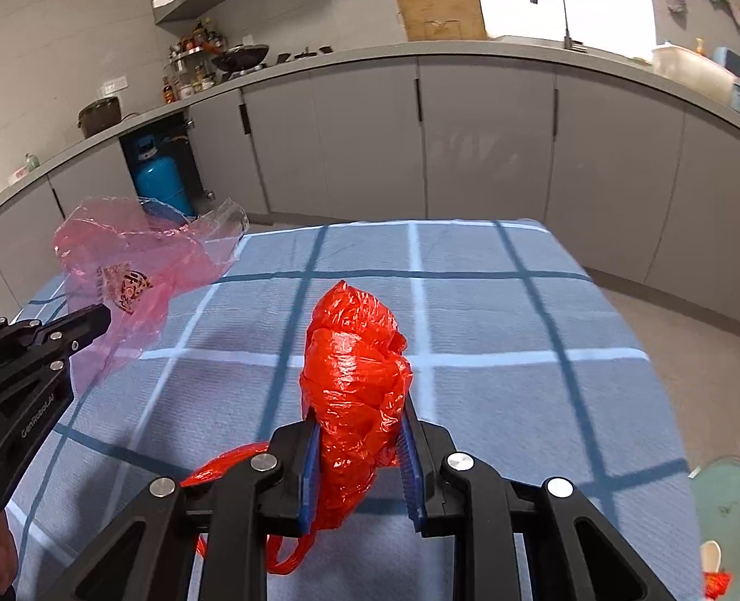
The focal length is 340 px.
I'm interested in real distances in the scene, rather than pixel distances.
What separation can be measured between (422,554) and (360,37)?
1874 mm

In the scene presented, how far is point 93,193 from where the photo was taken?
1.076m

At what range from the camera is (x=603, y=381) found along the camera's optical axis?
19.5 centimetres

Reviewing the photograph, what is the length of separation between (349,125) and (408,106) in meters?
0.245

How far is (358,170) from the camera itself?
1.212 m

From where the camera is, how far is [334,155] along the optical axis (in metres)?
1.217

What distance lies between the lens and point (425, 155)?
3.453ft

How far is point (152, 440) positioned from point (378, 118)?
44.81 inches

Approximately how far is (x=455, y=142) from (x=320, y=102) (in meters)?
0.528

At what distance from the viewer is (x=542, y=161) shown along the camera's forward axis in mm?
867

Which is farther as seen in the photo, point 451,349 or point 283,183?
point 283,183

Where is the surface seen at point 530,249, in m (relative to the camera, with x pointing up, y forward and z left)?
(0.057, 0.337, -0.177)

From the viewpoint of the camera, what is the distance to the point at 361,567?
0.130m

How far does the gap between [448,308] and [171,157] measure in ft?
6.342

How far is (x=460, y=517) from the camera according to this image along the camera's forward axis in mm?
60

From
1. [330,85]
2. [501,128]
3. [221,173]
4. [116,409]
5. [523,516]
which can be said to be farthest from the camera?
[221,173]

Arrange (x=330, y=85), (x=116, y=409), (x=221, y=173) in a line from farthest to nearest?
(x=221, y=173), (x=330, y=85), (x=116, y=409)

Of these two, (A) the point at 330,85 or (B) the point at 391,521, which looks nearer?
(B) the point at 391,521

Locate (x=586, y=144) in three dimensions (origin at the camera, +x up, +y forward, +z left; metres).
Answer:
(0.465, 0.754, -0.636)

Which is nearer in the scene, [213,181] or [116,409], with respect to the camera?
[116,409]

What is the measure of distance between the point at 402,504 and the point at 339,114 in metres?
1.233

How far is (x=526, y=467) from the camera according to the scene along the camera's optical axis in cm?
16.1

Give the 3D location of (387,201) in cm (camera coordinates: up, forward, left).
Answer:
(37.9, 124.4, -6.8)
